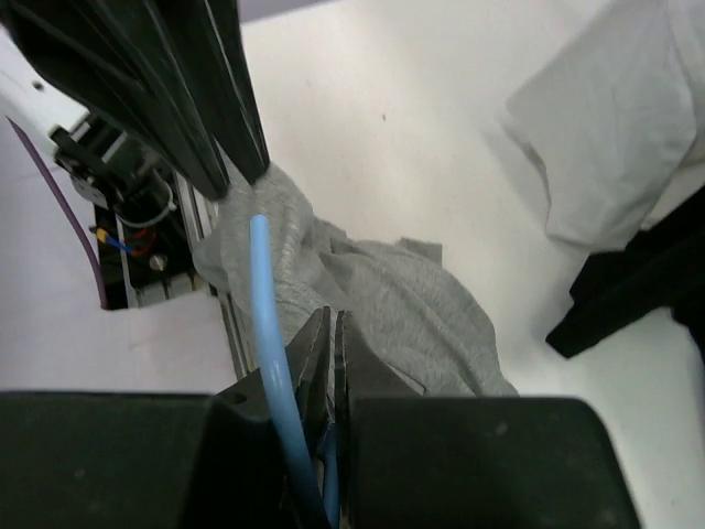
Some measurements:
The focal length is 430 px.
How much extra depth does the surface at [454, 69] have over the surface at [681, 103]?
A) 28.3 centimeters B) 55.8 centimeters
A
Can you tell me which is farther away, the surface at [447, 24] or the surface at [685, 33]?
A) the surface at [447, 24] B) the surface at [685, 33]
A
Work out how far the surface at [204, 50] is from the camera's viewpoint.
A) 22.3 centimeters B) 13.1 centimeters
B
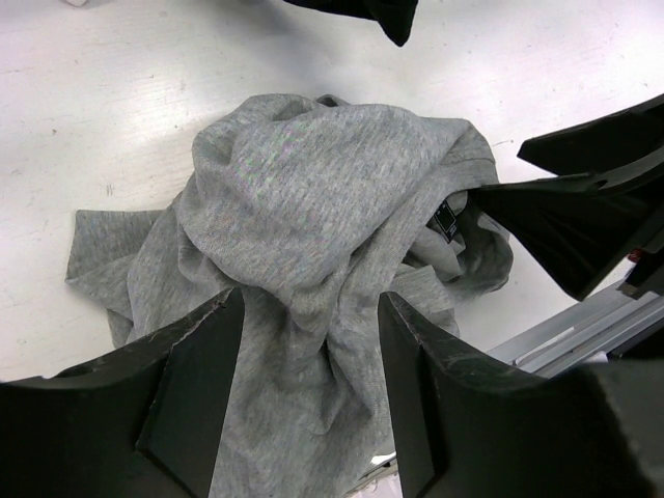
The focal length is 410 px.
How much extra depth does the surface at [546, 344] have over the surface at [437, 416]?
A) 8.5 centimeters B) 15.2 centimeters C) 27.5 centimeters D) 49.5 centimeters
C
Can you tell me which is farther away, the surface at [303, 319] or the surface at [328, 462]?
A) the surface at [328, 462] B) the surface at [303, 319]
A
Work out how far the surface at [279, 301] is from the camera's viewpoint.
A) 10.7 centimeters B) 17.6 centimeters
B
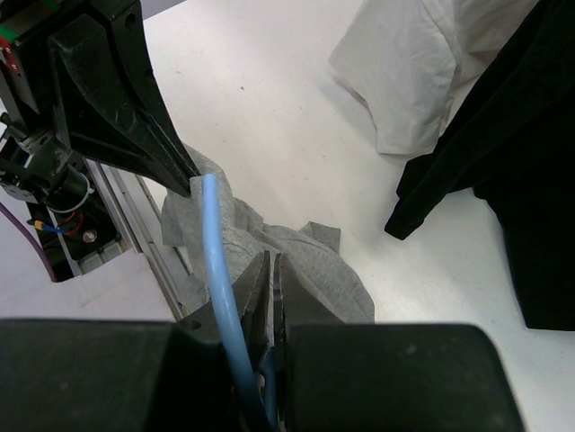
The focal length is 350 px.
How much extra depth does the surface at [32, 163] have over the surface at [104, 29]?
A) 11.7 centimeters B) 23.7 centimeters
B
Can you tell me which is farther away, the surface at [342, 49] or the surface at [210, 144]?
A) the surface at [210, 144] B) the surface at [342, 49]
A
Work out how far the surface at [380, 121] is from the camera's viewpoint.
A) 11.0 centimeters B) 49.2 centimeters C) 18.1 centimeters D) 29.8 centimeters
B
